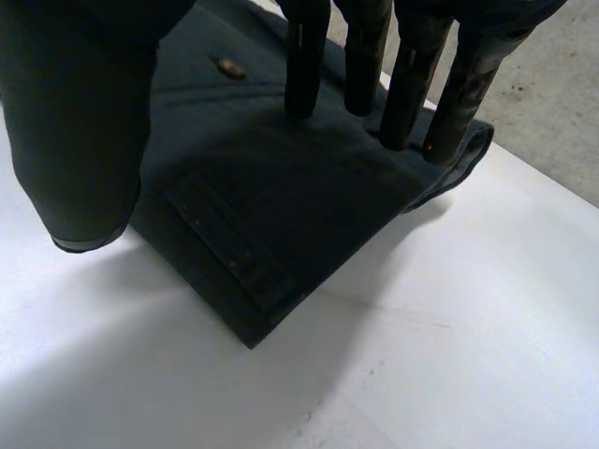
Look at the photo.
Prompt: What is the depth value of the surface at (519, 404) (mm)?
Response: Its depth is about 159 mm.

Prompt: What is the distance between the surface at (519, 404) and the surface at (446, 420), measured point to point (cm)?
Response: Estimated: 4.5 cm.

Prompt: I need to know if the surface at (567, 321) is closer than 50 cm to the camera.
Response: Yes

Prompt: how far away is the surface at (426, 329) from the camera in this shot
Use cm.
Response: Close to 17.0 cm.

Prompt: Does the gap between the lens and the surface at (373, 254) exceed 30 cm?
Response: No

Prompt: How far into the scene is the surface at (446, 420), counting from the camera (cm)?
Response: It's about 13.9 cm away.

